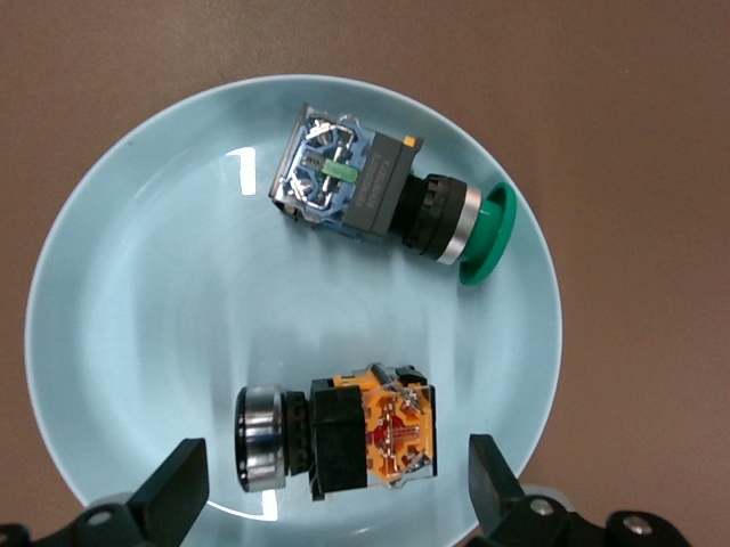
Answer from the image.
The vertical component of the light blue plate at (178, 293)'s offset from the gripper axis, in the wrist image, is 5.7 cm up.
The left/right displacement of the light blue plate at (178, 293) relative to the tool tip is 6.0 cm left.
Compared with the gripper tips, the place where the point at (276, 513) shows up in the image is lower.
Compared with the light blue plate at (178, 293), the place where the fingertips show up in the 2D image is lower.
